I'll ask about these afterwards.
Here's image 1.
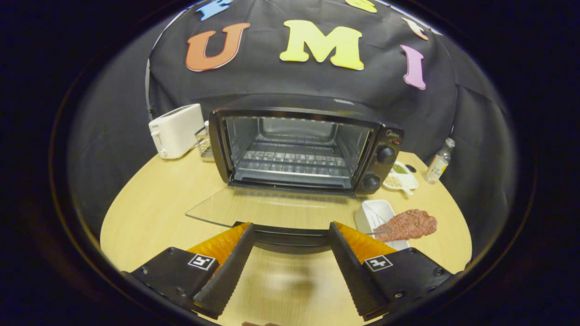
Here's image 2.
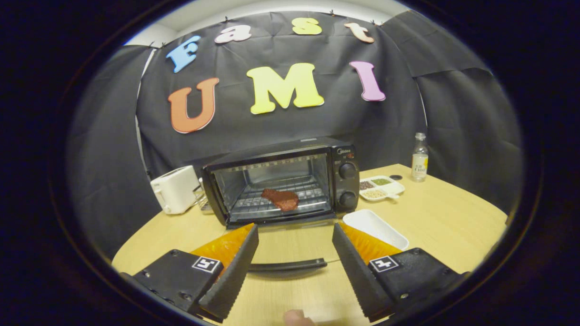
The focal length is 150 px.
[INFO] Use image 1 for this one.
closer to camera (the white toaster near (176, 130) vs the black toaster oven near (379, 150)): black toaster oven
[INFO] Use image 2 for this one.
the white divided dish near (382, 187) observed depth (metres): 0.40
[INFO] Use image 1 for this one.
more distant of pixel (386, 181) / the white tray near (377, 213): pixel (386, 181)
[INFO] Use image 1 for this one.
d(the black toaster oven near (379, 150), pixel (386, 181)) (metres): 0.18
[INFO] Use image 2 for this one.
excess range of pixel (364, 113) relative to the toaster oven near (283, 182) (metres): 0.16
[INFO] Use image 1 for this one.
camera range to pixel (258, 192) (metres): 0.32
